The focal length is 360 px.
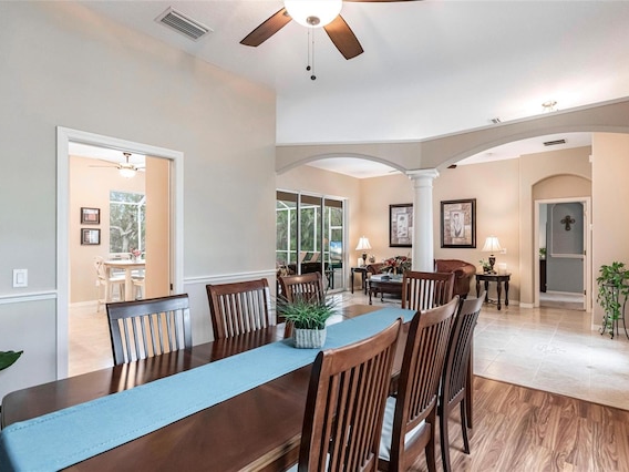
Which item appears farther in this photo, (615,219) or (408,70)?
(615,219)

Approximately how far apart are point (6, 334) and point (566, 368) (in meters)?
4.84

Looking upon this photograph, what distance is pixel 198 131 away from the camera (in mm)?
3418

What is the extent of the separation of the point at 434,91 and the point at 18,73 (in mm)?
3601

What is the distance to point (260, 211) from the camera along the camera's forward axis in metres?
4.03

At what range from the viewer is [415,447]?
5.26ft

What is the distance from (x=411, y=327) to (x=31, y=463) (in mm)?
1195

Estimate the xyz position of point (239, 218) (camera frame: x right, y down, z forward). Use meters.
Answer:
(-0.77, -0.18, 3.79)

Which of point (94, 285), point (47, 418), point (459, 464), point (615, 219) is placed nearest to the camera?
point (47, 418)

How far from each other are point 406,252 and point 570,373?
17.3 ft

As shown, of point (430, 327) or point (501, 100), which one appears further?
point (501, 100)

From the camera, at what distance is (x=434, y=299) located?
3011mm

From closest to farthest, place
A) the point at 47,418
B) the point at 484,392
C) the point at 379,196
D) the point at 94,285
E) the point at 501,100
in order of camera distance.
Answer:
the point at 47,418
the point at 484,392
the point at 501,100
the point at 94,285
the point at 379,196

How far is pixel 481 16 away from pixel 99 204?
24.8 ft

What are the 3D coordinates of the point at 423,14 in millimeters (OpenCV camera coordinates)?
(793, -1600, 2582)

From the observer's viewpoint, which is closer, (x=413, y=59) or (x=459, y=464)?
(x=459, y=464)

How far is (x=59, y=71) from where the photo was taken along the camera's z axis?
259 cm

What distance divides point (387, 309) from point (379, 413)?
1.66 metres

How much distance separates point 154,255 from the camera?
150 inches

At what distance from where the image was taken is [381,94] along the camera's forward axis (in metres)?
4.06

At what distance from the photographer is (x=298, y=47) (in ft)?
10.2

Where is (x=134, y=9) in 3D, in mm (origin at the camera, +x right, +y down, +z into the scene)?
(-1309, -1654, 2691)

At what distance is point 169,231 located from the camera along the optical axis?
3.30 m
